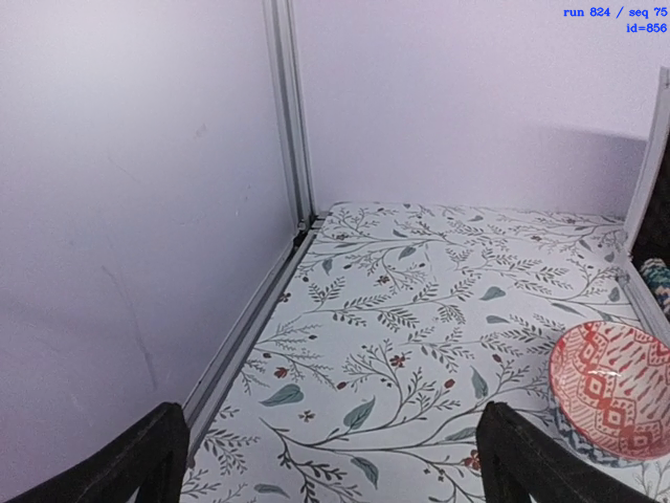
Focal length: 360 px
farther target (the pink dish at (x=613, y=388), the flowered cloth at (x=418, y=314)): the flowered cloth
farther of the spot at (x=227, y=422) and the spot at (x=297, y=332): the spot at (x=297, y=332)
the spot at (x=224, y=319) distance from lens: 38.0 cm
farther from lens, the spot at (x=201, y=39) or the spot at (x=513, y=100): the spot at (x=513, y=100)
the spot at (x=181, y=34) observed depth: 27.2 cm
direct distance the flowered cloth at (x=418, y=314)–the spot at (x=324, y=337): 9.1 cm
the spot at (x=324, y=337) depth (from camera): 31.4 cm
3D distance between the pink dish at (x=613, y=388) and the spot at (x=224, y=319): 38.2 cm
